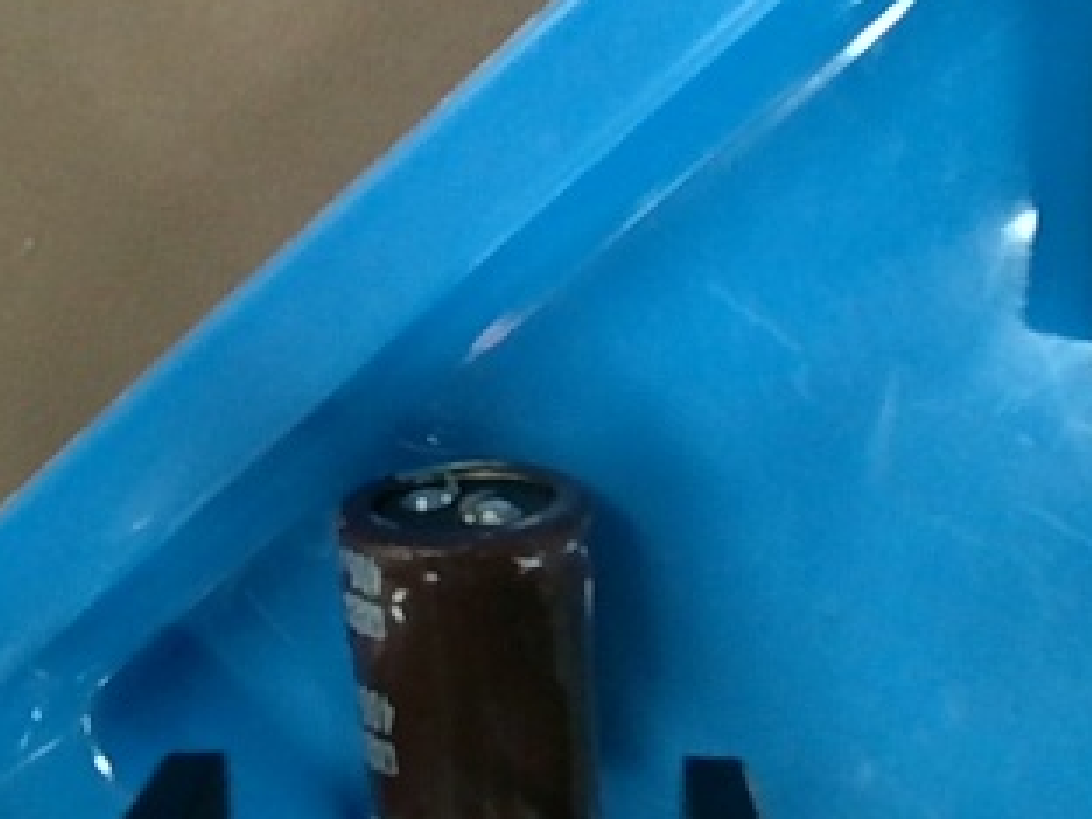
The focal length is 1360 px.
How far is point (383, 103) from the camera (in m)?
0.163
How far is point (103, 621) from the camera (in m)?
0.155
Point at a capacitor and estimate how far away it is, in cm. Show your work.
Pixel: (467, 572)
Edges: (366, 752), (593, 742)
Apparent size = sqrt((593 - 366)^2 + (752 - 742)^2) = 227 px
Physical size ≈ 2.6 cm
Distance = focal length * physical size / apparent size = 1360 * 2.6 / 227 = 15.6 cm
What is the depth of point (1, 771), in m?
0.166
